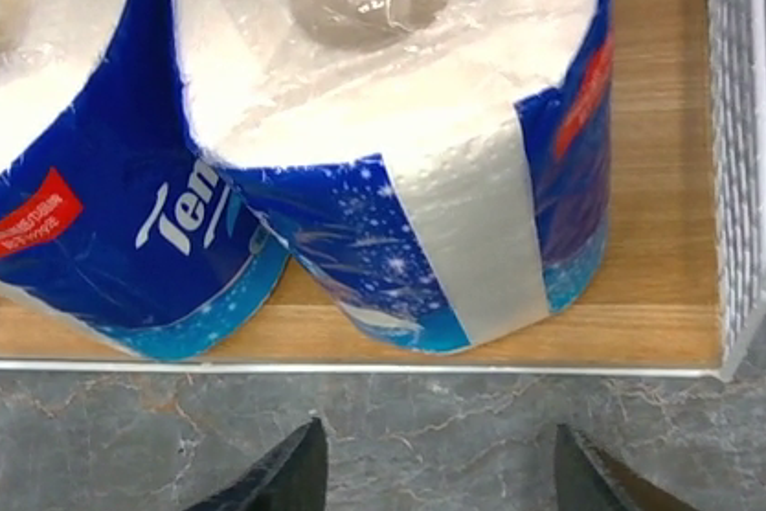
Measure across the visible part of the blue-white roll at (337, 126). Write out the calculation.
Real size ≈ 9.5 cm
Endpoints: (190, 126), (608, 126)
Size in pixels = 608 - 190 = 418 px
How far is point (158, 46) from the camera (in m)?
0.175
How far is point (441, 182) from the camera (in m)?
0.148
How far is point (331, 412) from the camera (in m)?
0.261
